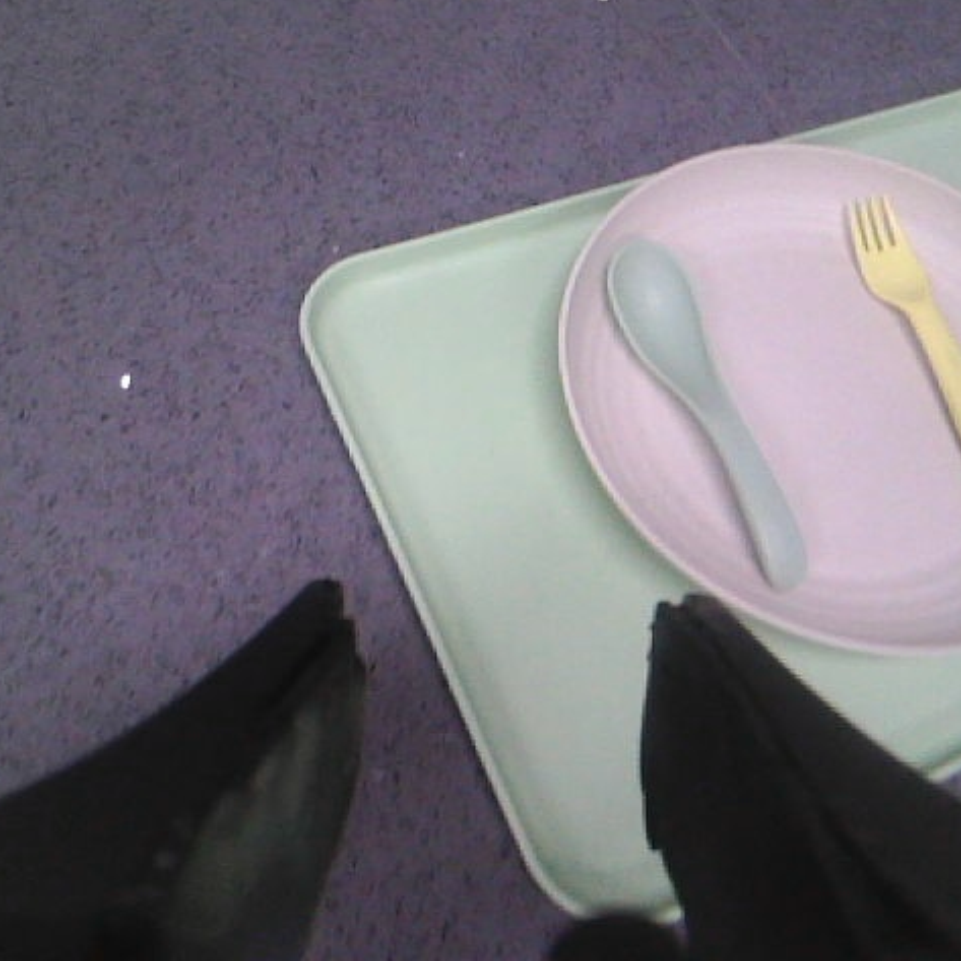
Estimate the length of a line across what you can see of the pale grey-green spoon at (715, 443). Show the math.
True size ≈ 14.6 cm
Opposite edges: (626, 243), (780, 590)
Apparent size = √((780 − 626)² + (590 − 243)²) = 380 px
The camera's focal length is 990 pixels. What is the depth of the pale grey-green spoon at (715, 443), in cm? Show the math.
Distance from the camera = focal length × true size ÷ apparent size = 990 × 14.6 ÷ 380 = 38.0 cm
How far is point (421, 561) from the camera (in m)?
0.348
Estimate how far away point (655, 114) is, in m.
0.469
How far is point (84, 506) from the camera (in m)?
0.346
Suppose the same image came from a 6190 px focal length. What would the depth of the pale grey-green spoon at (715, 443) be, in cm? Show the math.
Distance from the camera = focal length × true size ÷ apparent size = 6190 × 14.6 ÷ 380 = 237.8 cm
